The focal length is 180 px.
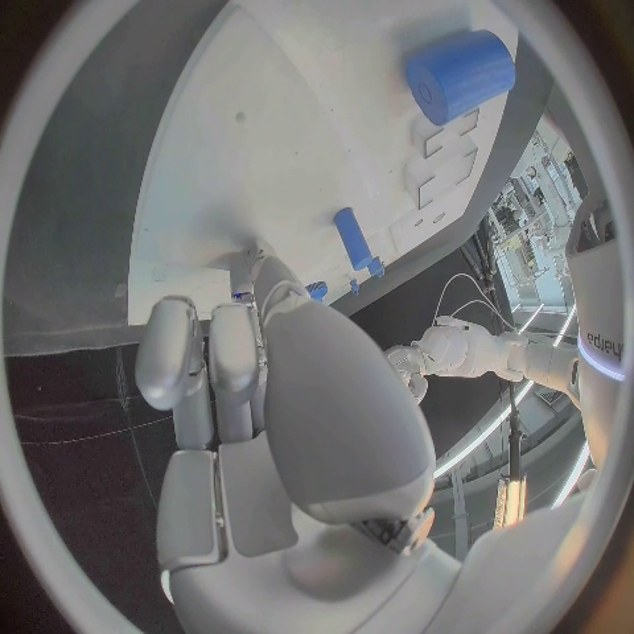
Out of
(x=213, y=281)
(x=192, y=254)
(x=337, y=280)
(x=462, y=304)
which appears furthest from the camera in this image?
(x=462, y=304)

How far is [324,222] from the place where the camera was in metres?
0.149

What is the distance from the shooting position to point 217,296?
6.92 inches

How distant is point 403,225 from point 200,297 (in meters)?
0.252

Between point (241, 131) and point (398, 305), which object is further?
point (398, 305)

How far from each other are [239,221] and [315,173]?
56mm

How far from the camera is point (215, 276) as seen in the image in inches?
5.83

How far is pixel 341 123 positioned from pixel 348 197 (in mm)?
58

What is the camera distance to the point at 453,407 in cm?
75.3

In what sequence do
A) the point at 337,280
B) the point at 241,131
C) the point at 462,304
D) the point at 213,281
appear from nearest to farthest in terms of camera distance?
the point at 241,131 < the point at 213,281 < the point at 337,280 < the point at 462,304

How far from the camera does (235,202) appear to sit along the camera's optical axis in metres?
0.095

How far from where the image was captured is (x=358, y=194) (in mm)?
132

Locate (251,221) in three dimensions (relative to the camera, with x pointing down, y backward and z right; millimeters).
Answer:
(-53, -114, -41)

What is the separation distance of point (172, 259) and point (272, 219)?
0.079m

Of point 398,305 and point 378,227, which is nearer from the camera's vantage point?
point 378,227

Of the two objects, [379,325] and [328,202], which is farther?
[379,325]

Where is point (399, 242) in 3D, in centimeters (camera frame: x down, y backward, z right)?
(-9.2, -24.6, 13.9)

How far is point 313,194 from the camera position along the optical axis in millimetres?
116

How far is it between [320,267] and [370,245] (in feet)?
0.237

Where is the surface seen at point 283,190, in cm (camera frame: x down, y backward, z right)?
(-6.5, -10.3, -1.7)

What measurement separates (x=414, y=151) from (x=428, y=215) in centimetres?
12.6

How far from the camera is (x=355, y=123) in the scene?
7.6cm

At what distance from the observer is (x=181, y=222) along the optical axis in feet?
0.278
